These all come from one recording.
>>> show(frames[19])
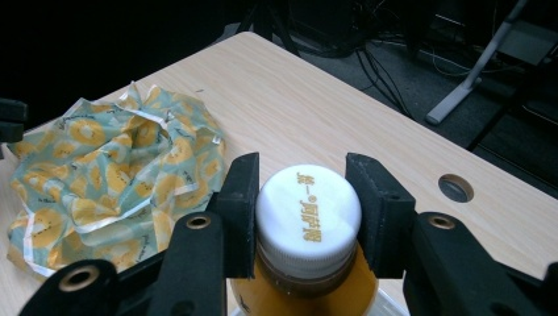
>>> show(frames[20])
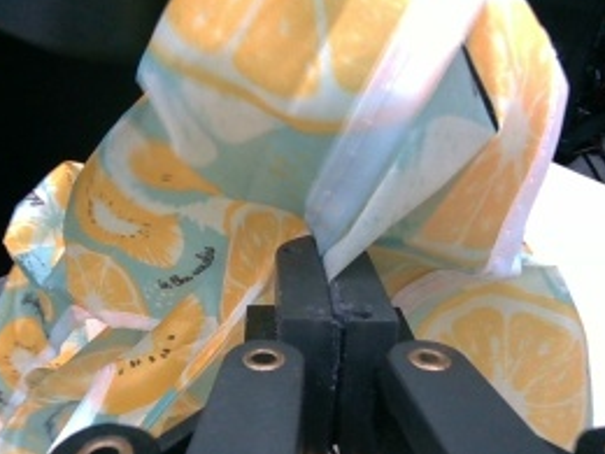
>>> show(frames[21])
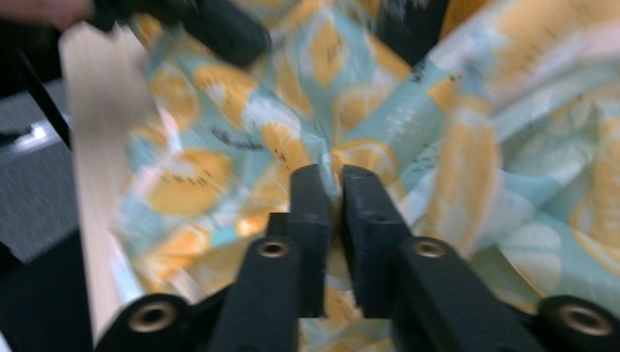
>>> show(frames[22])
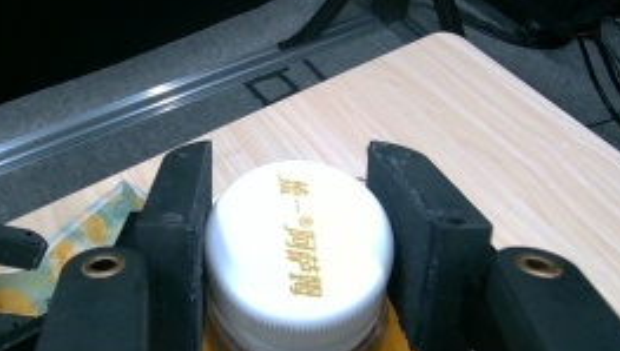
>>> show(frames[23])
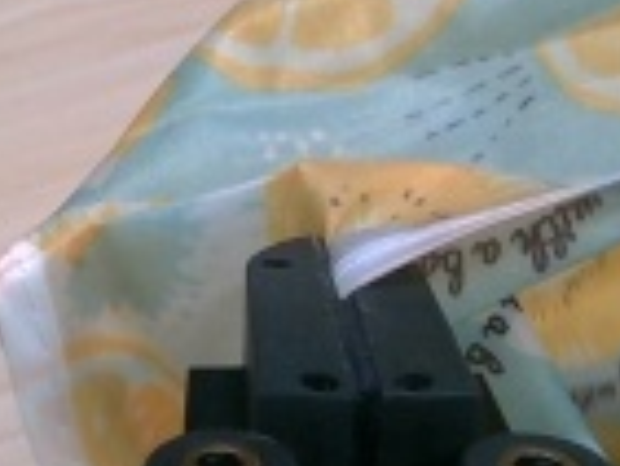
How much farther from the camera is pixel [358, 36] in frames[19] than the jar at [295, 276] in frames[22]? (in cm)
158.2 cm

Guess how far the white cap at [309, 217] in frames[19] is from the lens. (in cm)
about 8.1 cm

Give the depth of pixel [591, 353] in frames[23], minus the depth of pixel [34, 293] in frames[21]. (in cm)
-16.6 cm

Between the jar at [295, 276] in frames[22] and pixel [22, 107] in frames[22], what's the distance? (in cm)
about 135.5 cm

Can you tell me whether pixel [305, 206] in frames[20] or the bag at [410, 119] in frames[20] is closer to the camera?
the bag at [410, 119] in frames[20]

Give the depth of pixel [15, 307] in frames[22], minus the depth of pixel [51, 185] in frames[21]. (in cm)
-73.1 cm

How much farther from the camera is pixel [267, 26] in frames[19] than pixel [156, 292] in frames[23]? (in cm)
143.6 cm

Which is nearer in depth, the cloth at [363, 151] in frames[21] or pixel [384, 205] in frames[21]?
pixel [384, 205] in frames[21]

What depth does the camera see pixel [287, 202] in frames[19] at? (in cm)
about 8.5 cm

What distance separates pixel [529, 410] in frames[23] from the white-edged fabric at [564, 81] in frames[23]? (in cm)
about 3.6 cm

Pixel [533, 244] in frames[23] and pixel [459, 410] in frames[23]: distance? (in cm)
about 3.0 cm

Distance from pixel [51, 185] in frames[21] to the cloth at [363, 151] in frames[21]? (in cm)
about 121.5 cm

